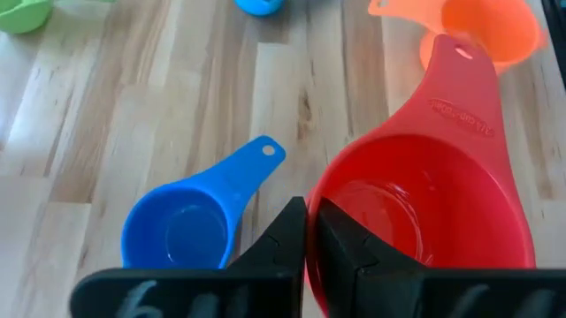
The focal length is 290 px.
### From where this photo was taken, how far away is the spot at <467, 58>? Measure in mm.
120

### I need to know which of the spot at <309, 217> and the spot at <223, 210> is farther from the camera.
spot at <223, 210>

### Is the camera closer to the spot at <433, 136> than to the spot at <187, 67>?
Yes.

